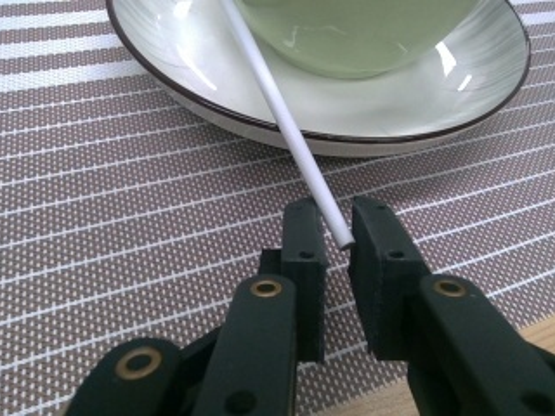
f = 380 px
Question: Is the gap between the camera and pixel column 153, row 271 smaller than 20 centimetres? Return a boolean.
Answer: True

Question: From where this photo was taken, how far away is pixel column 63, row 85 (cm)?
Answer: Maybe 16.4 centimetres.

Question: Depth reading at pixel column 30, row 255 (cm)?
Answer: Looks like 12.1 centimetres.

